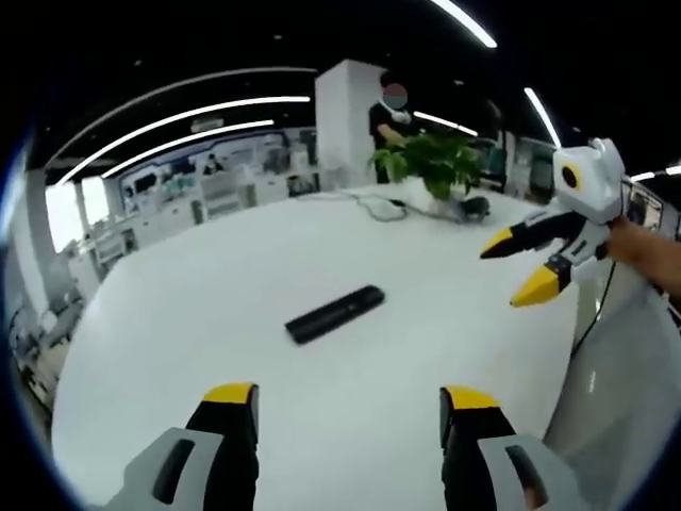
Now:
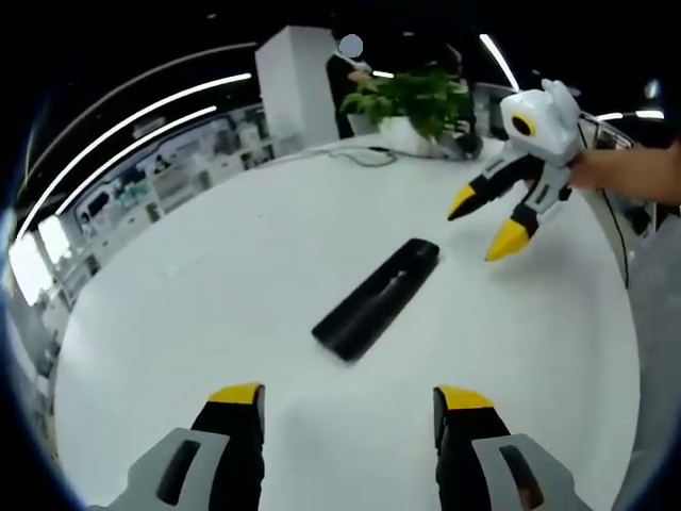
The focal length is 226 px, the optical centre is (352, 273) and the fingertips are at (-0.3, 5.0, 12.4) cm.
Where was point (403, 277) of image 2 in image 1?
[352, 310]
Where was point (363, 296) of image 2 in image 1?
[322, 314]
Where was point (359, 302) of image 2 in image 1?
[318, 317]
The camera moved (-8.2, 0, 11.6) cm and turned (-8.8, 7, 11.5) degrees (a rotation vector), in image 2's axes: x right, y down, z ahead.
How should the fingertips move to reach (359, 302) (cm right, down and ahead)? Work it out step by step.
In image 1: (318, 317)
Lens distortion: small
With the camera's turn undone = (318, 317) rotated by (8.8, -7, -11.5) degrees = (296, 291)
Disparity in x = 296 - 359 = -63 px
Pixels from centre = 296 - 352 = -56 px
Depth = (focal length · move right - pixels from centre · move ahead) / disparity = (226 · (-8.2) - (-56) · 11.6) / (-63) = (-1853.2 - (-649.6)) / (-63) = -1203.6 / (-63) = 19.1 cm
Right of the camera = (x - centre x) · depth / focal length = (359 - 352) · 19.1 / 226 = 0.6 cm
Down from the camera = (y - centre y) · depth / focal length = (302 - 273) · 19.1 / 226 = 2.5 cm
Offset = (right, down, depth) - fingertips = (0.6, 2.5, 19.1) - (-0.3, 5.0, 12.4) = (0.9, -2.5, 6.7) cm
Between the fingers? no
